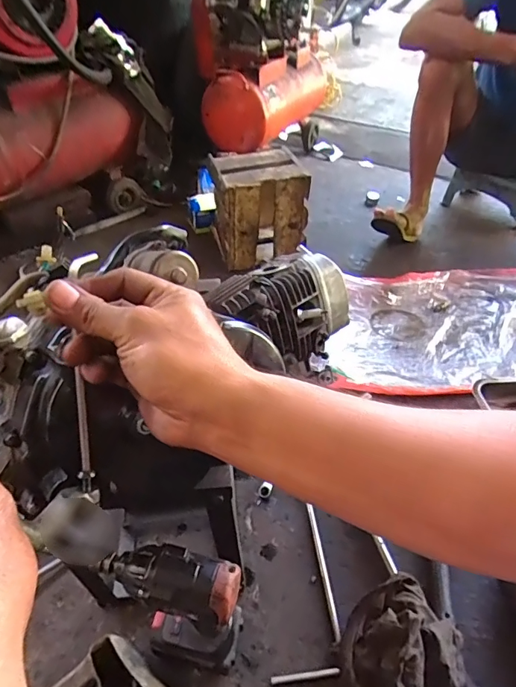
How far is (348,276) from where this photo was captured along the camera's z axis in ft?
3.824

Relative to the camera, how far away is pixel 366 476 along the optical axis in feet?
0.822

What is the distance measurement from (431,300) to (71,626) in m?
1.024

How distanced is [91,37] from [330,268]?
122.4cm

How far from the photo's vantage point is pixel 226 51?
1540 mm

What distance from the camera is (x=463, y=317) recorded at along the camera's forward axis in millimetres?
1138

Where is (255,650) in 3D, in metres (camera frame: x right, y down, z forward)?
(-0.004, 0.424, 0.630)

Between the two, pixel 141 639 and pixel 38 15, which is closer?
pixel 141 639

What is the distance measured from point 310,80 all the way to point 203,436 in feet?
6.624

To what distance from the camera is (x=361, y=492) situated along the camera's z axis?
0.252 metres

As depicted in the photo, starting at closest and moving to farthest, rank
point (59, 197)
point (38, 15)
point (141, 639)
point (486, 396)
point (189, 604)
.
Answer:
point (189, 604) → point (141, 639) → point (486, 396) → point (38, 15) → point (59, 197)

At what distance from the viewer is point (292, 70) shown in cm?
178.9

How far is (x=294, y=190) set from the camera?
3.829ft

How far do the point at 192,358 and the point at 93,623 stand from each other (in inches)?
23.68

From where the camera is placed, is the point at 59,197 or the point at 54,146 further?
the point at 59,197

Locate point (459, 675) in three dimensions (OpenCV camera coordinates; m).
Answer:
(0.256, 0.422, 0.580)

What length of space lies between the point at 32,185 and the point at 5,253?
0.726 feet

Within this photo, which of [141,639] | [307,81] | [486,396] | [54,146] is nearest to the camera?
[141,639]

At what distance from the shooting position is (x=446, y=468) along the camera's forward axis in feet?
0.804

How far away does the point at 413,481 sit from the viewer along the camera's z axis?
0.247 meters

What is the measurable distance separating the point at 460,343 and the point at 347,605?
2.137ft

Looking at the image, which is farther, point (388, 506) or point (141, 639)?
point (141, 639)

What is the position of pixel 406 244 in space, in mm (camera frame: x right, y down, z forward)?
(444, -298, 1367)
